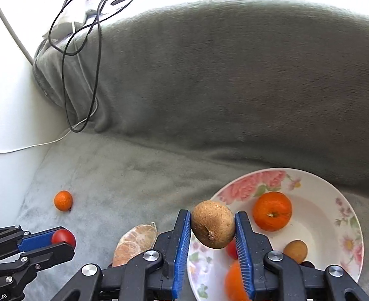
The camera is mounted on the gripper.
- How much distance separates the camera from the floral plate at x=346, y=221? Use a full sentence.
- Relative to the camera, the floral plate at x=346, y=221 sits at a depth of 14.9 cm.
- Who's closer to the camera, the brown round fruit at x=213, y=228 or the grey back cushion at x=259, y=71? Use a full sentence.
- In the depth comparison of the brown round fruit at x=213, y=228 and the grey back cushion at x=259, y=71, the closer one is the brown round fruit.
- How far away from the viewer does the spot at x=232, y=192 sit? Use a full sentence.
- The depth at the spot at x=232, y=192 is 21.2 cm.
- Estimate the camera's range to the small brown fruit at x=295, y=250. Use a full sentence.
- The small brown fruit at x=295, y=250 sits 15.4 cm from the camera.
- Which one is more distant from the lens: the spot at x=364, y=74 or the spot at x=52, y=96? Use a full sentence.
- From the camera's viewpoint, the farther of the spot at x=364, y=74 and the spot at x=52, y=96 is the spot at x=52, y=96.
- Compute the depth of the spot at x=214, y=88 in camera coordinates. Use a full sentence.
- The distance from the camera to the spot at x=214, y=88 is 20.3 cm.
